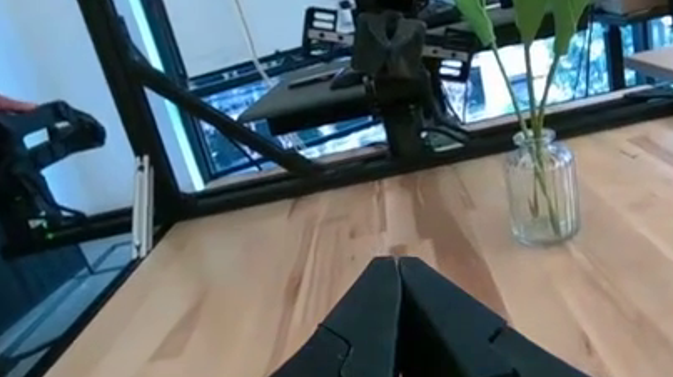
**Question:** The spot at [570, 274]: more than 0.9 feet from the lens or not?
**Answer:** yes

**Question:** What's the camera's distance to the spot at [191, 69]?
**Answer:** Roughly 10.0 feet from the viewpoint.

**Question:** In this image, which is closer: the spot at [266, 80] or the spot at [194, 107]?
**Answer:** Pretty sure it's the spot at [194, 107].

